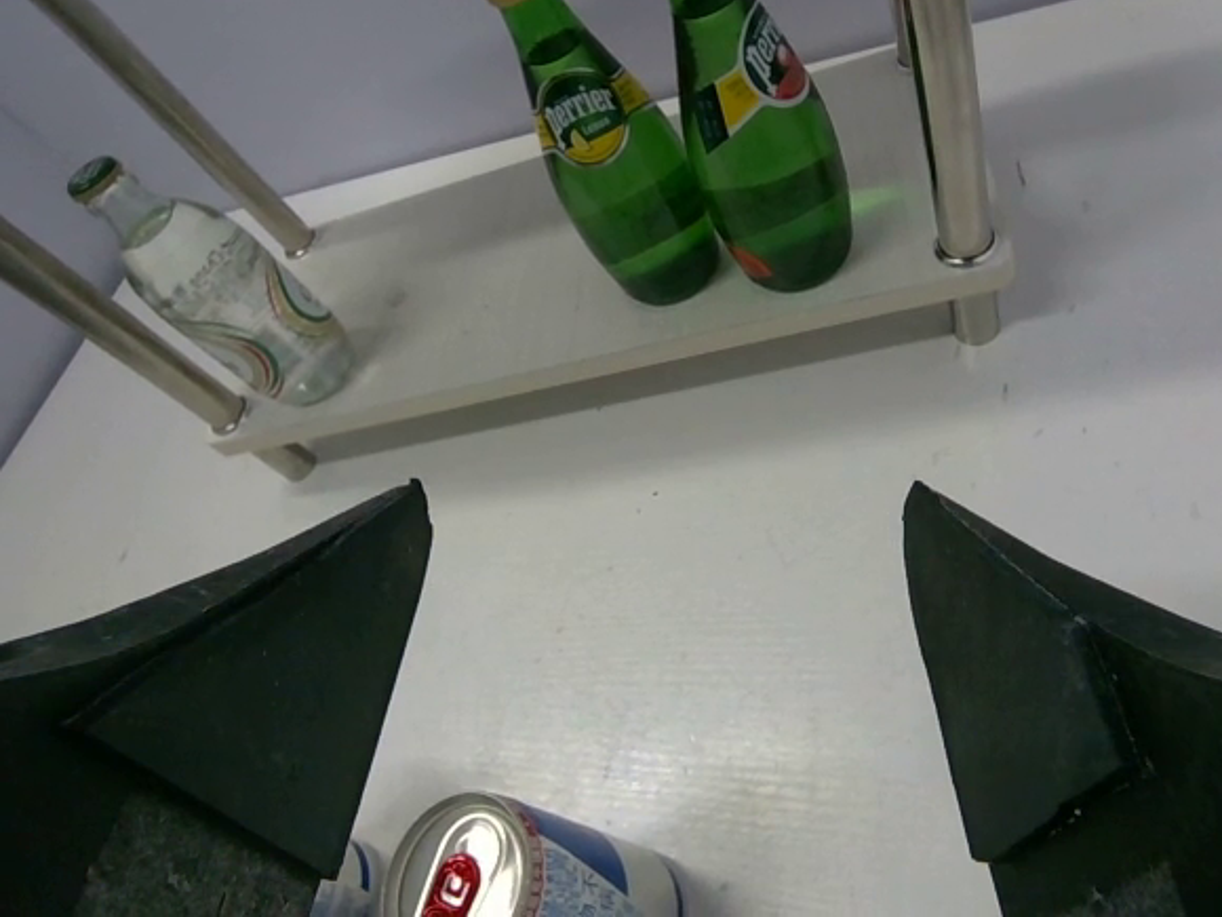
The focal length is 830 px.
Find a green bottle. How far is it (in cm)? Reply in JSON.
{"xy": [616, 157], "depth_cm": 37.3}
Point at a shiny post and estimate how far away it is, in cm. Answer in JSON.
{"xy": [232, 169], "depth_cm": 56.5}
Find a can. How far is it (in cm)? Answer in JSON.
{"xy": [485, 854], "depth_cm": 24.9}
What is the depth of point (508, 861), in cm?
24.5
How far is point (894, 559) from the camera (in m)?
0.396
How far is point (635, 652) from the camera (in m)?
0.416
